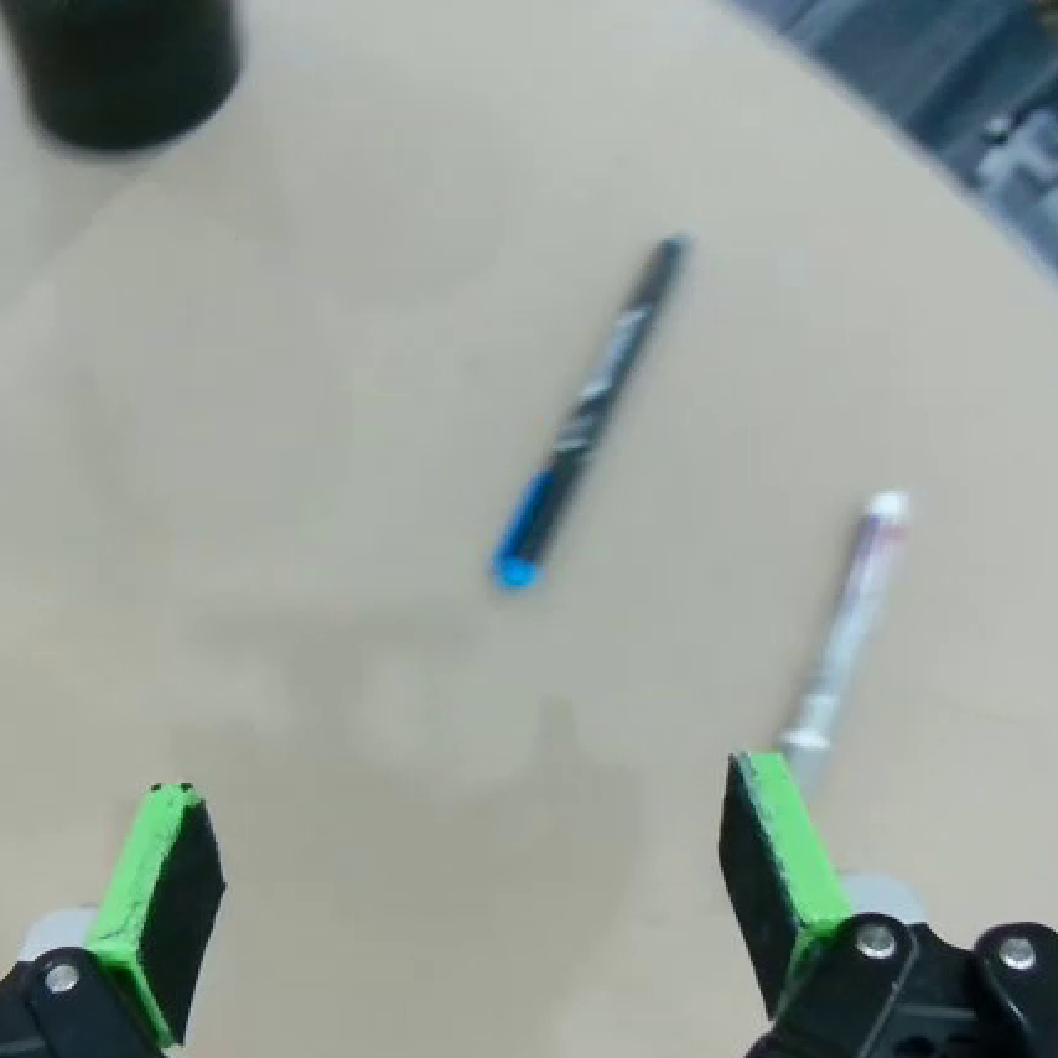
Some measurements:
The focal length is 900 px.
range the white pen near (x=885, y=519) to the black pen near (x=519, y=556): 5 in.
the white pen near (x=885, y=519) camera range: 12 in.
